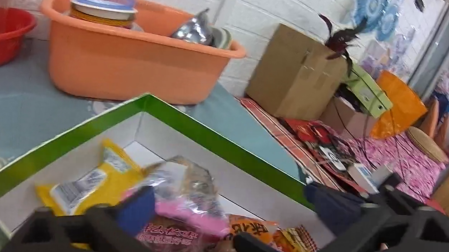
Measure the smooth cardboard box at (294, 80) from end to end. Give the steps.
Actual size ≈ 24.5 cm
Edge pixels: (274, 116), (317, 41)
Apparent size = √((317 - 274)² + (116 - 41)²) = 86 px
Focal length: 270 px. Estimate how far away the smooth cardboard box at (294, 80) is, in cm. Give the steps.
Distance from the camera = focal length · actual size / apparent size = 270 · 24.5 / 86 = 76.9 cm
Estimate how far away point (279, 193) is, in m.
0.27
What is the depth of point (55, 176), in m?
0.18
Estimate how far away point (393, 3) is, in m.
1.01
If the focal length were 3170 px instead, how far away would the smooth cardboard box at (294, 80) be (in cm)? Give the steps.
Distance from the camera = focal length · actual size / apparent size = 3170 · 24.5 / 86 = 903.1 cm
